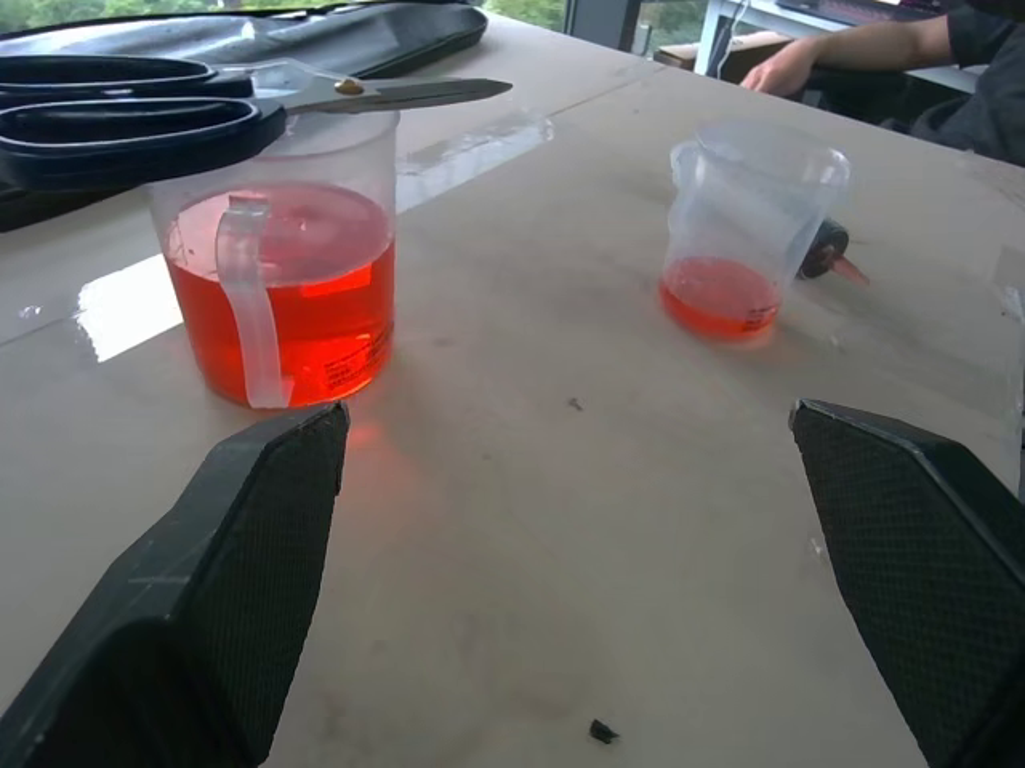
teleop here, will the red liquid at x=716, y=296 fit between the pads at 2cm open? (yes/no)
No.
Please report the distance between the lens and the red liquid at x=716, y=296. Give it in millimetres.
About 293mm from the camera.
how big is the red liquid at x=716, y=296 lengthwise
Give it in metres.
Probably 0.057m.
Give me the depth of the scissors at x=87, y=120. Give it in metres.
I'd say 0.152m.
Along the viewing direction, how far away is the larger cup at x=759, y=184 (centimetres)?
Looks like 26.2cm.
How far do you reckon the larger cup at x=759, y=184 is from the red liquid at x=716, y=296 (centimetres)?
~5.3cm
